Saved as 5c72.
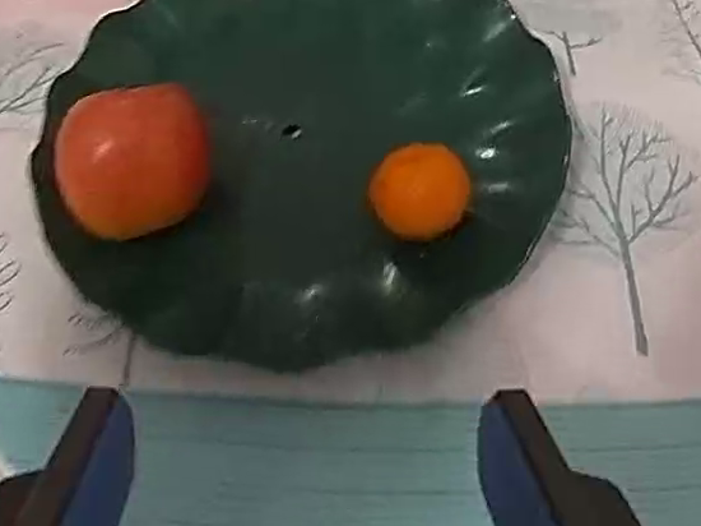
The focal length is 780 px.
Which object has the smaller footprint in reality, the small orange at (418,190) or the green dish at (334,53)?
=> small orange
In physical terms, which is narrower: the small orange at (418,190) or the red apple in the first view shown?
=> small orange
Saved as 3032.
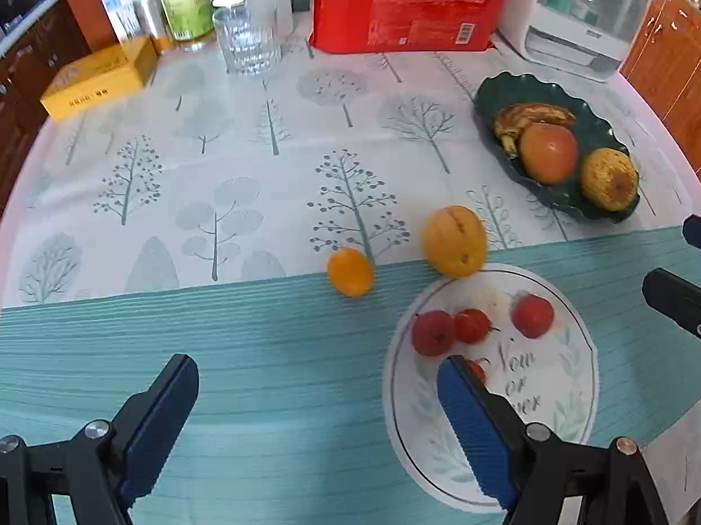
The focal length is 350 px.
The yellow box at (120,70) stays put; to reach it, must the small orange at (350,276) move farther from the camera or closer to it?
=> farther
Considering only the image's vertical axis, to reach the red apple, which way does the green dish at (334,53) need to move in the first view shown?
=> down
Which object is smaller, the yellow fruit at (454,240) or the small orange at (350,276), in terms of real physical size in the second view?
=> small orange
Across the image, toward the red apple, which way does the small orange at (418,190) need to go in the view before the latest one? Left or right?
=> left
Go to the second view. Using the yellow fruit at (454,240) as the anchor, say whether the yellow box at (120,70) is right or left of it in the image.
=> left
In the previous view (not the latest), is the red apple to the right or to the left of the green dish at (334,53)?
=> left
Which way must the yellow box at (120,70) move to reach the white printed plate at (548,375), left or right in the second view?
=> right
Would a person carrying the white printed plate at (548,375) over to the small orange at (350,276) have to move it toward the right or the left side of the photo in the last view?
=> left
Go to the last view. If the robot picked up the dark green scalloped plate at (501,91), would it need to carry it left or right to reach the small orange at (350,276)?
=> left
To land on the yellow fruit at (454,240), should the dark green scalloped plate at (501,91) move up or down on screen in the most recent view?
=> down
